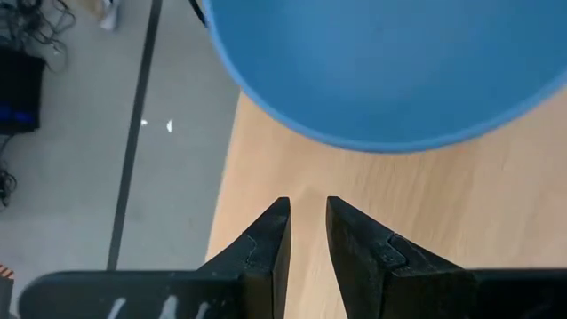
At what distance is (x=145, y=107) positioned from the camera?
1519mm

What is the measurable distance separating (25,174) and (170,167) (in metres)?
1.144

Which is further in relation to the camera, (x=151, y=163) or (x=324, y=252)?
(x=151, y=163)

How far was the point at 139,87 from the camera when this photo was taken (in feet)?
5.035

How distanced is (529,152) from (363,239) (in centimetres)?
14.6

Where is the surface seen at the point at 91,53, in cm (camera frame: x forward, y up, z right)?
(165.5, 60.9, -110.8)

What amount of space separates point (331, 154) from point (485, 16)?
114mm

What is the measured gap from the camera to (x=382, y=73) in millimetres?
177

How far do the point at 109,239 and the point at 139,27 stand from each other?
116.9cm

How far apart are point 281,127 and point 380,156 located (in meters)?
0.070

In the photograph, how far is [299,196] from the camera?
198mm

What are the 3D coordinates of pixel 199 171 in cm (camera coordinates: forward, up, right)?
(140.4, -5.7, -40.9)

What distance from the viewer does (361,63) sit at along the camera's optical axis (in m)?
0.182

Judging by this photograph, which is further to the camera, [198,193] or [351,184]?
[198,193]

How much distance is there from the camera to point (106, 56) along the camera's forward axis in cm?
161.6

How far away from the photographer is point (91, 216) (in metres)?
1.640

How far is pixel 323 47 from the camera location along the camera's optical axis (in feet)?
0.619

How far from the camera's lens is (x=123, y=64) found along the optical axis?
1.574 m

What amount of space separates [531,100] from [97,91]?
1.952m

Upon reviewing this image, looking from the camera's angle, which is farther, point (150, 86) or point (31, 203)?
point (31, 203)

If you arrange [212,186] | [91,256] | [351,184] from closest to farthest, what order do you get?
[351,184] → [212,186] → [91,256]

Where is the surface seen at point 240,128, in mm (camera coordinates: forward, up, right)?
(213, 23, -32)

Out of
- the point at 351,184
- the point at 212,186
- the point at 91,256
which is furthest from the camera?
the point at 91,256
